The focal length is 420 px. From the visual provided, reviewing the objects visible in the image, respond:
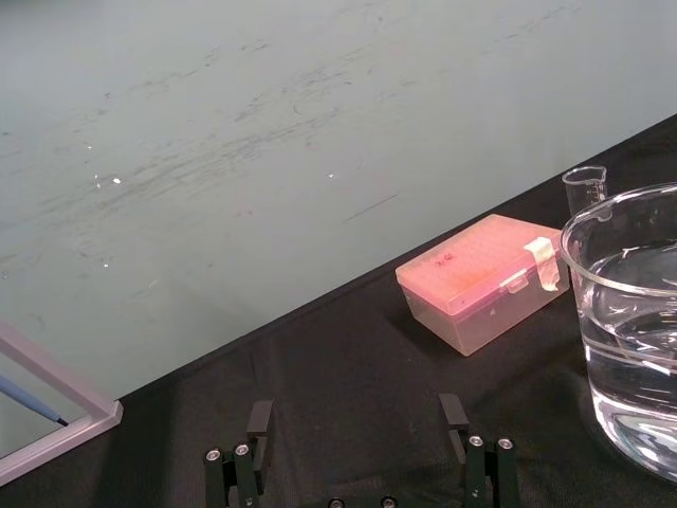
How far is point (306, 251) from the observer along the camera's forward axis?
71.5 cm

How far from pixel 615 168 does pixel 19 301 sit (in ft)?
2.596

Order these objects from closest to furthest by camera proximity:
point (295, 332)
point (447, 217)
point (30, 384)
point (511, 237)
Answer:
point (511, 237) → point (295, 332) → point (30, 384) → point (447, 217)

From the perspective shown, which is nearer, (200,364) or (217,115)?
(200,364)

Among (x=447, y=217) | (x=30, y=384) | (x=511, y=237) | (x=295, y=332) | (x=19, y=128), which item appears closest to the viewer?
(x=511, y=237)

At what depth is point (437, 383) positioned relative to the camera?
291mm

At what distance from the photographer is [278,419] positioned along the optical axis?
1.050 ft

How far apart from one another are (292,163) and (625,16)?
0.671 meters

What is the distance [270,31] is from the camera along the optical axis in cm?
57.4

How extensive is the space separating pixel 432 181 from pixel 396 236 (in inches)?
4.61

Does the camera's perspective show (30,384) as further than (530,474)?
Yes

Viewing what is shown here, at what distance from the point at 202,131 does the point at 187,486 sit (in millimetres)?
454

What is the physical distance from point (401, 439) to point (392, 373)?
59mm

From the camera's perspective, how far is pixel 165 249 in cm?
63.1

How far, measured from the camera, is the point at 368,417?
0.946ft

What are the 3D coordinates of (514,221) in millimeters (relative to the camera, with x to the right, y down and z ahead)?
(137, -26, 332)

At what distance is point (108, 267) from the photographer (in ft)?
2.002

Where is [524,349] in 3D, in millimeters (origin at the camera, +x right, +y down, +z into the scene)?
(126, 66, 290)

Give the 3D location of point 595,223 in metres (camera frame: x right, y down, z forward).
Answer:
(0.128, -0.015, 0.211)

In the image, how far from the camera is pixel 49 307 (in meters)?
0.604

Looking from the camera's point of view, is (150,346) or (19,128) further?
(150,346)

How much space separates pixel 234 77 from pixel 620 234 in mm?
523

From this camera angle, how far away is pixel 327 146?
0.662 meters
